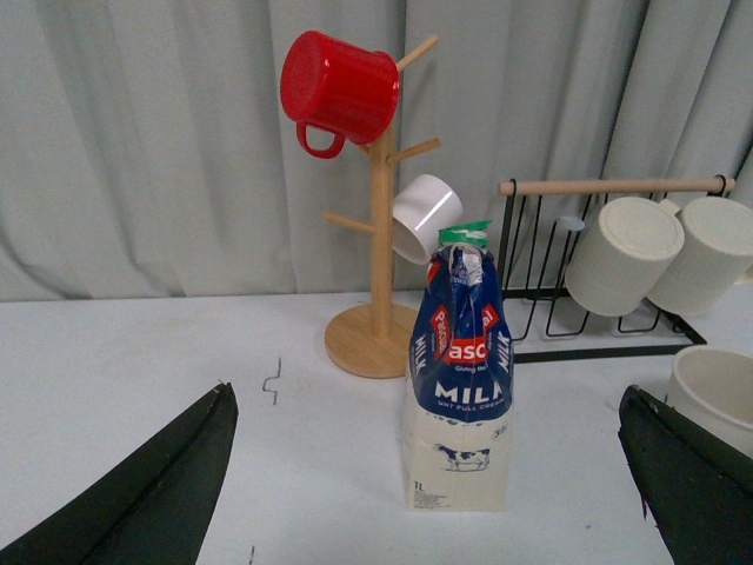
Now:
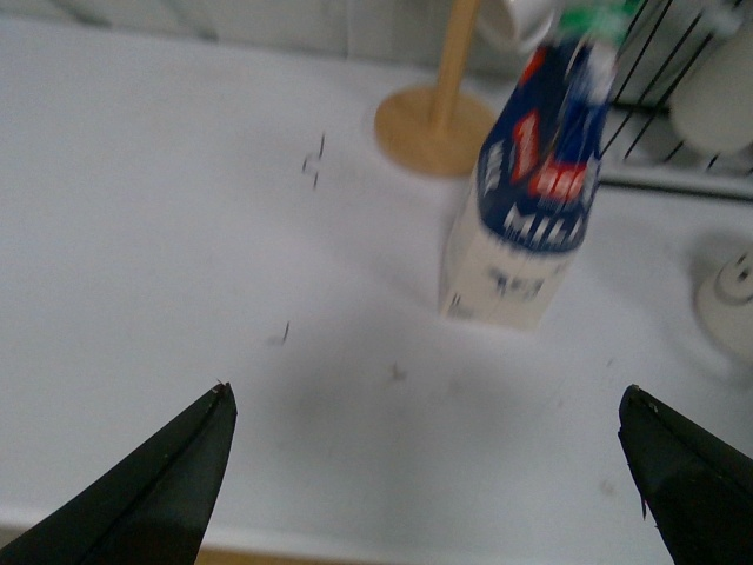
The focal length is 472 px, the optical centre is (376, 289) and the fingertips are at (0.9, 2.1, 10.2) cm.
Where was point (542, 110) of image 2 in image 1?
[446, 303]
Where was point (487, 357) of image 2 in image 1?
[463, 546]
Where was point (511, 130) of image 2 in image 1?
[429, 323]
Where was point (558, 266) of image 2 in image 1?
[496, 431]
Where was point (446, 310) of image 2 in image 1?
[412, 502]
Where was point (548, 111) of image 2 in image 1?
[449, 303]
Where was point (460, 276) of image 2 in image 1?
[414, 461]
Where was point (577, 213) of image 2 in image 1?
[492, 377]
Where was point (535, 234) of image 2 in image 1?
[464, 405]
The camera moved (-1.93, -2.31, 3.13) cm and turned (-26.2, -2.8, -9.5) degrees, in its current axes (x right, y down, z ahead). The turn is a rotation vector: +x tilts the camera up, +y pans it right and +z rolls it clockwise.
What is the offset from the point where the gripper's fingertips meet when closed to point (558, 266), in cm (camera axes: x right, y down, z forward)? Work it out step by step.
Same point in image 1: (496, 431)
Lens distortion: small
With the camera's turn undone = (496, 431) rotated by (26.2, 2.8, 9.5) degrees = (509, 231)
Disparity in x = 509 - 558 = -49 px
Pixels from centre = 509 - 376 = 133 px
Depth = (focal length × move right - pixels from centre × move ahead) / disparity = (472 × (-1.93) - 133 × 3.13) / (-49) = (-910.96 - 416.29) / (-49) = -1327.25 / (-49) = 27.1 cm
Right of the camera = (x - centre x) × depth / focal length = (558 - 376) × 27.1 / 472 = 10.4 cm
Down from the camera = (y - centre y) × depth / focal length = (266 - 289) × 27.1 / 472 = -1.3 cm
Offset = (right, down, depth) - fingertips = (10.4, -1.3, 27.1) - (0.9, 2.1, 10.2) = (9.5, -3.4, 16.9) cm
Would the fingertips close on that exact spot? no
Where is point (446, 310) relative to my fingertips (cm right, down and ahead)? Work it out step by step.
Same point in image 1: (412, 502)
Lens distortion: small
With the camera's turn undone = (412, 502) rotated by (26.2, 2.8, 9.5) degrees = (416, 279)
Disparity in y = 279 - 310 = -31 px
Pixels from centre = 279 - 289 = -10 px
Depth = (focal length × move down - pixels from centre × move ahead) / disparity = (472 × (-2.31) - (-10) × 3.13) / (-31) = (-1090.32 - (-31.3)) / (-31) = -1059.02 / (-31) = 34.2 cm
Right of the camera = (x - centre x) × depth / focal length = (446 - 376) × 34.2 / 472 = 5.1 cm
Down from the camera = (y - centre y) × depth / focal length = (310 - 289) × 34.2 / 472 = 1.5 cm
Offset = (right, down, depth) - fingertips = (5.1, 1.5, 34.2) - (0.9, 2.1, 10.2) = (4.2, -0.6, 24.0) cm
Would the fingertips close on that exact spot? no
